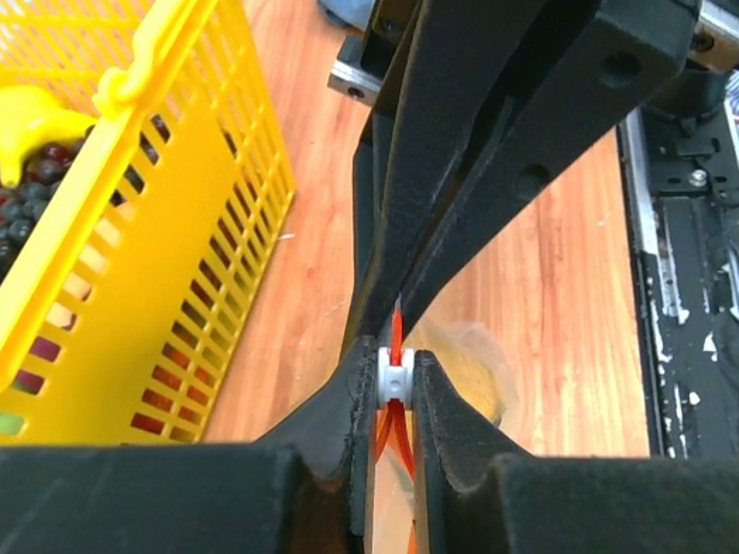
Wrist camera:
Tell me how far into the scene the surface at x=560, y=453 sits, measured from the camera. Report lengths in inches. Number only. 14.5
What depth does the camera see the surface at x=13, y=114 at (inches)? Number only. 17.3
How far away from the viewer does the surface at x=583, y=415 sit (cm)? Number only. 37.8
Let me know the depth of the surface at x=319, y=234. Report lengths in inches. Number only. 19.3
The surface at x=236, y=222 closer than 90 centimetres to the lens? yes
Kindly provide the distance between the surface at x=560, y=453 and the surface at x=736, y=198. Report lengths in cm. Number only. 25.0
